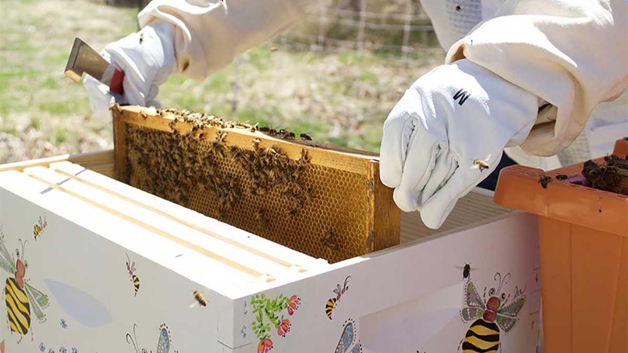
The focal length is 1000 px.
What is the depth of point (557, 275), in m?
1.109
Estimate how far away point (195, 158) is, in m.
1.296
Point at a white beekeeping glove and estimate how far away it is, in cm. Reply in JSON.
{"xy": [450, 136], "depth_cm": 98.8}
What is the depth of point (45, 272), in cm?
118.9
